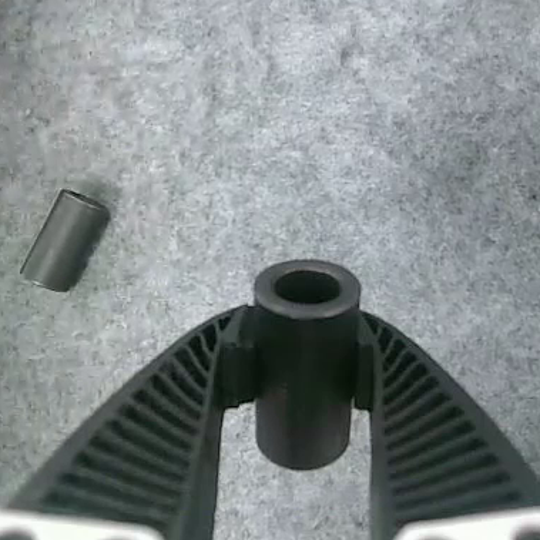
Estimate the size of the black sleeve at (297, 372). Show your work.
Real size ≈ 4.3 cm
Endpoints: (290, 467), (307, 261)
Apparent size = √((307 − 290)² + (467 − 261)²) = 207 px
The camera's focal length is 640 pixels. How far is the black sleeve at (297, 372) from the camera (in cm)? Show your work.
Depth = focal length × real size / apparent size = 640 × 4.3 / 207 = 13.3 cm
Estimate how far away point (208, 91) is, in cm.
23.9
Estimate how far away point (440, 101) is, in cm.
21.7
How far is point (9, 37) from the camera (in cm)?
26.5
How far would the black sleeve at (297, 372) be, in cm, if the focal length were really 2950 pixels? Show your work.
Depth = focal length × real size / apparent size = 2950 × 4.3 / 207 = 61.3 cm
